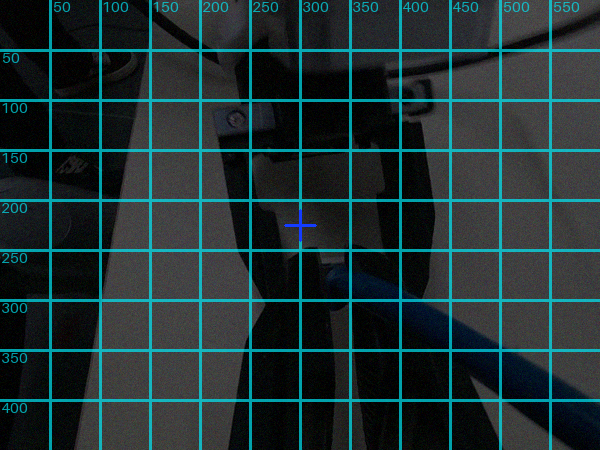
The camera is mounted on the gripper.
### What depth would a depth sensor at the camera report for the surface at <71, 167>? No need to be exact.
926 mm or so.

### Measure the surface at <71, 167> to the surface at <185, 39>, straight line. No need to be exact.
Best guess: 878 mm.

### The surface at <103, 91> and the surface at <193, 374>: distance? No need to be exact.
~1154 mm

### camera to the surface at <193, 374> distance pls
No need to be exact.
I'd say 147 mm.

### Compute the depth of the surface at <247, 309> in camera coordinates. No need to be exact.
Roughly 152 mm from the viewpoint.

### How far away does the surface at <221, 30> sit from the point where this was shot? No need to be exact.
I'd estimate 125 mm.

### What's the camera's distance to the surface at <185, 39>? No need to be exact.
206 mm or so.

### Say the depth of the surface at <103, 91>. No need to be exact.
Looks like 1073 mm.

